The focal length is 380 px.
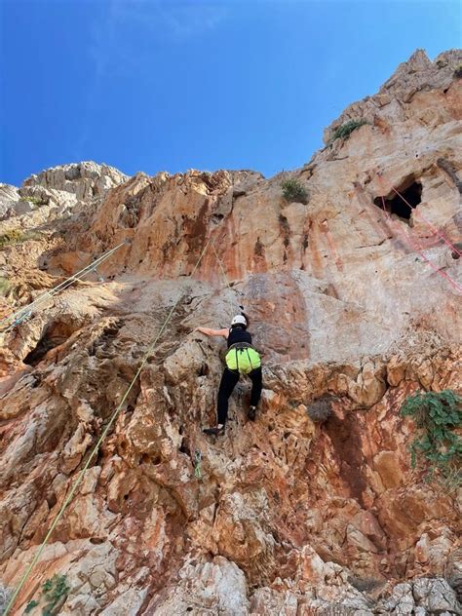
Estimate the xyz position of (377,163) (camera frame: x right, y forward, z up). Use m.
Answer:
(5.14, 13.41, 5.08)

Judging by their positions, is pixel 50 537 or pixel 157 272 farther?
pixel 157 272

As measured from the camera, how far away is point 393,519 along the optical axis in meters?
5.80

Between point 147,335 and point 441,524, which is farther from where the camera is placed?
point 147,335

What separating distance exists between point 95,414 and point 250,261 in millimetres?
6954

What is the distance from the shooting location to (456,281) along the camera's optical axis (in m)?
8.23

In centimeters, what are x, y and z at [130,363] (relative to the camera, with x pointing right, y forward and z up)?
(-201, 761, -110)

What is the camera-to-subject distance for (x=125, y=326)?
8.98 m

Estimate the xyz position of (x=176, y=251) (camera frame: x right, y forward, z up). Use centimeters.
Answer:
(-189, 1335, 196)

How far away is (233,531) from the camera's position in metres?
5.33

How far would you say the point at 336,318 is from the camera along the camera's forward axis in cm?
903

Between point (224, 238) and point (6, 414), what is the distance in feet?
27.7

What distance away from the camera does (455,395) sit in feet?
20.2

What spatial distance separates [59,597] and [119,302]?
7.16 meters

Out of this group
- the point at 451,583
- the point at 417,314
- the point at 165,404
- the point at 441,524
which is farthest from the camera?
the point at 417,314

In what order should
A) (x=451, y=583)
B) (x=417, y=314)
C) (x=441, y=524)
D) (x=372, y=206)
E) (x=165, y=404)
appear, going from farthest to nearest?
(x=372, y=206) → (x=417, y=314) → (x=165, y=404) → (x=441, y=524) → (x=451, y=583)

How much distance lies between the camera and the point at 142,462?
607 cm

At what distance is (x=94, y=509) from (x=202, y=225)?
10197mm

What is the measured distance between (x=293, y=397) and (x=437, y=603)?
3.63m

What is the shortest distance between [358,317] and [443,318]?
5.76ft

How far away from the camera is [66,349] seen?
8445 millimetres

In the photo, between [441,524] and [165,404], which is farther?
[165,404]

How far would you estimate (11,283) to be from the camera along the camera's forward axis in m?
11.1
